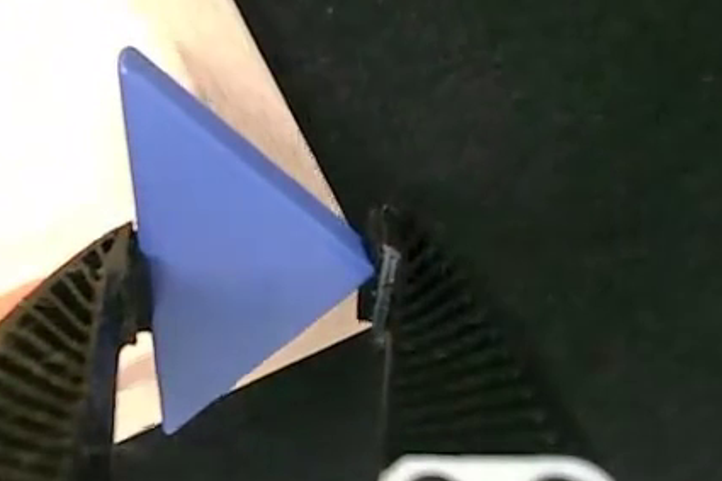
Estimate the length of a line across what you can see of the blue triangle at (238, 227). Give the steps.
True span: about 3.0 cm
Edge pixels: (140, 241), (334, 215)
Span in pixels = sqrt((334 - 140)^2 + (241 - 215)^2) = 196 px
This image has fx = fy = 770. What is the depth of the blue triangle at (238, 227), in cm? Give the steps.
Distance = focal length * true span / span in pixels = 770 * 3.0 / 196 = 11.8 cm
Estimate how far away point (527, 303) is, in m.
0.152
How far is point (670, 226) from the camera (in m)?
0.147
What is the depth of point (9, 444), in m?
0.083
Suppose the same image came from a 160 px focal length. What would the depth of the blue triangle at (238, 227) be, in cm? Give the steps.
Distance = focal length * true span / span in pixels = 160 * 3.0 / 196 = 2.4 cm
